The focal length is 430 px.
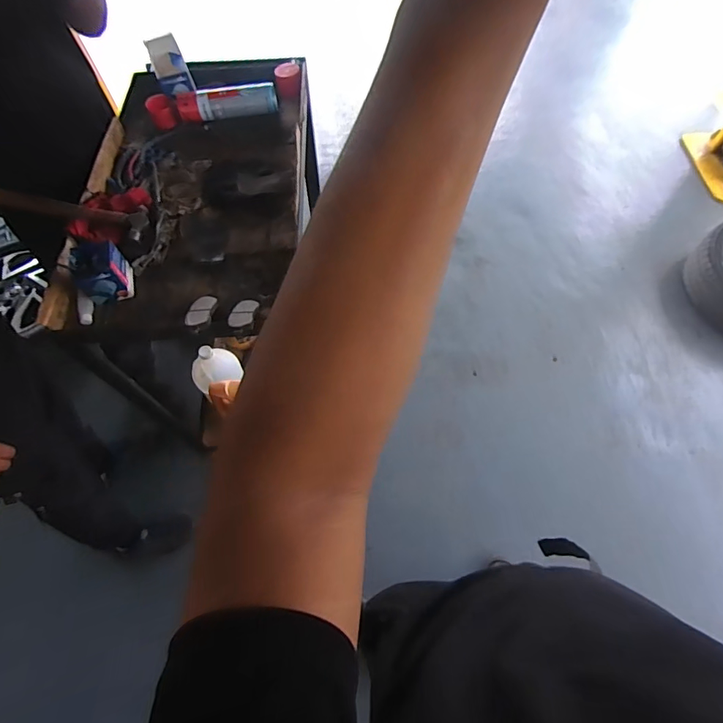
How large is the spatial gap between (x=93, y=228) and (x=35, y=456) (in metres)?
0.50

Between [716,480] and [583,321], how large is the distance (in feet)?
2.18

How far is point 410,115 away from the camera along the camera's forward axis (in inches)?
6.60

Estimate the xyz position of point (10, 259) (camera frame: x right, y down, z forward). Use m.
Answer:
(-1.293, -0.376, 1.573)

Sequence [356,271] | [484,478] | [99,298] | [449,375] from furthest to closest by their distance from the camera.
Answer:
1. [449,375]
2. [484,478]
3. [99,298]
4. [356,271]

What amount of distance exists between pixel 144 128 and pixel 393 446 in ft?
3.75

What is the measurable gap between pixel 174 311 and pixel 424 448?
3.092 ft

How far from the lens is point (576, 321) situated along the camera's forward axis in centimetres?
164.6

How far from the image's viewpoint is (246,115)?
1029 millimetres

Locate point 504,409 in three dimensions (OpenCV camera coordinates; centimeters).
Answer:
(50.7, 17.0, 151.1)

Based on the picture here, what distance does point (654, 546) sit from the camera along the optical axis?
1325mm

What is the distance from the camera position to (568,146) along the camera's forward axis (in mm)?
2053

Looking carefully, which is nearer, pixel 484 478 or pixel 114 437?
pixel 114 437

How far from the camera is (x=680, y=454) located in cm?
141.4

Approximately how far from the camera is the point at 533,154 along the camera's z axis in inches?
80.26

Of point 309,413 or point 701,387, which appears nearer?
point 309,413

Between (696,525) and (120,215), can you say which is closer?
(120,215)

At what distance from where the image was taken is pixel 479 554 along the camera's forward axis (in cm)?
128.0

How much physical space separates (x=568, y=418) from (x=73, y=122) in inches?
63.28

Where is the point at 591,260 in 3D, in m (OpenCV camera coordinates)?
(0.953, -0.417, 1.767)

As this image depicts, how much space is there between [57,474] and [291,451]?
1031 millimetres

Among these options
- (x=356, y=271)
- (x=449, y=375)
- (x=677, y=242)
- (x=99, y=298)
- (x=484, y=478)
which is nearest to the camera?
(x=356, y=271)

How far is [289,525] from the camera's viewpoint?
19.3 cm
